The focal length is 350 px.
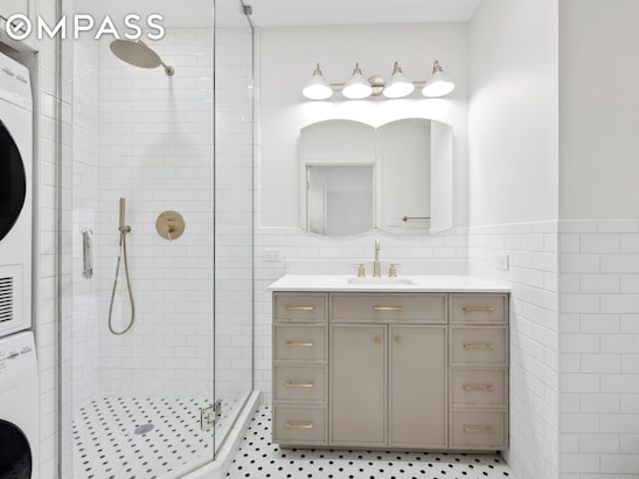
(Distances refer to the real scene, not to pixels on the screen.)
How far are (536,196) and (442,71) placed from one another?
3.95 feet

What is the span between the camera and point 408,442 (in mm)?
1841

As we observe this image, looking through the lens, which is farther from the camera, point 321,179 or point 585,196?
point 321,179

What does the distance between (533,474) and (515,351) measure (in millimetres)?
549

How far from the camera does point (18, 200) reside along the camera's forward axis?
1094 mm

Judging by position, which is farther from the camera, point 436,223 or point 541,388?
point 436,223

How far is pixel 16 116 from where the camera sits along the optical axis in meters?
1.08

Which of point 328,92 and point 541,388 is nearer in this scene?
point 541,388

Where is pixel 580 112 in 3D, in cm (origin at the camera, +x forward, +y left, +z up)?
(139, -107, 52)

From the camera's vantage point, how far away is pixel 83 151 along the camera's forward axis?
4.55ft

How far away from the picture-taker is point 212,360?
1.82 m

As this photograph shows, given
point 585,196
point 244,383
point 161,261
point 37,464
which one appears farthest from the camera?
point 244,383

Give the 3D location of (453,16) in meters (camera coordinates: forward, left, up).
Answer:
(2.35, -0.92, 1.52)

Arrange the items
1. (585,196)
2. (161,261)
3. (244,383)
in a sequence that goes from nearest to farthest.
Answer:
1. (585,196)
2. (161,261)
3. (244,383)

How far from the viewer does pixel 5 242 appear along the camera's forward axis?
41.5 inches

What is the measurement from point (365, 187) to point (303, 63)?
995mm

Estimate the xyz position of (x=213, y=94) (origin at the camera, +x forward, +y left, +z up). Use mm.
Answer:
(1870, 567, 779)

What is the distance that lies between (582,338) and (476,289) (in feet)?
1.63

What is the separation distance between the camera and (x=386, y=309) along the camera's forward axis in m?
1.87

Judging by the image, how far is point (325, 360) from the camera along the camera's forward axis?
6.18ft

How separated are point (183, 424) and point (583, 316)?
6.08 ft

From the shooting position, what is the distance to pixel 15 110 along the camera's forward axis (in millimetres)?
1075

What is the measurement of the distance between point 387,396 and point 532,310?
86cm
